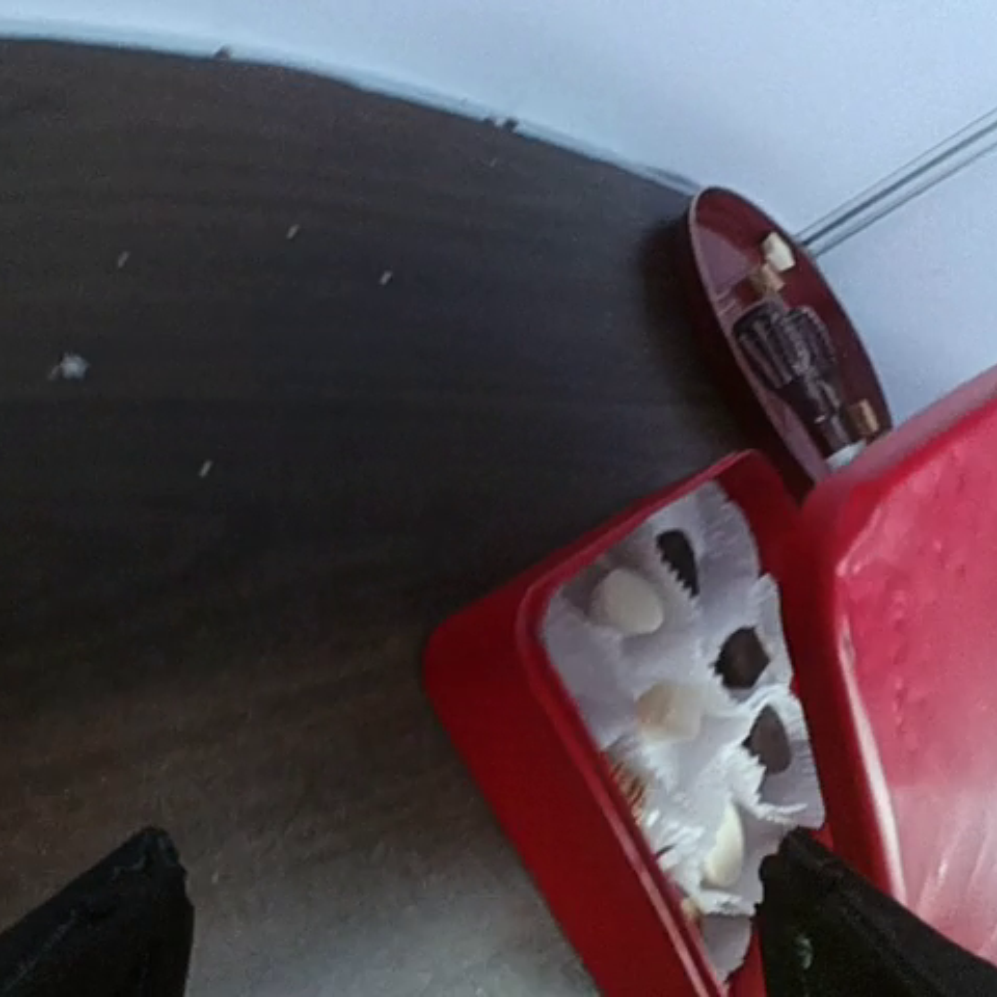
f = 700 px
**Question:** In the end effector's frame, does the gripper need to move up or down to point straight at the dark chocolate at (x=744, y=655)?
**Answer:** Down.

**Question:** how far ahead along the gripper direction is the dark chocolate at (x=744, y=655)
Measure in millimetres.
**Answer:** Around 188 mm.

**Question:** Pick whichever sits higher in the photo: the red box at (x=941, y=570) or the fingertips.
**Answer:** The red box at (x=941, y=570).

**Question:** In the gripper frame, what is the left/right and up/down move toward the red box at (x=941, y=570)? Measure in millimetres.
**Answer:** Right 89 mm and up 31 mm.

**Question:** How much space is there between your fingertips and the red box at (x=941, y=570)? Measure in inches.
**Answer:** Around 4 in.

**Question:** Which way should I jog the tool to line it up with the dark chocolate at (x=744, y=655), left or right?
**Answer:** Right.

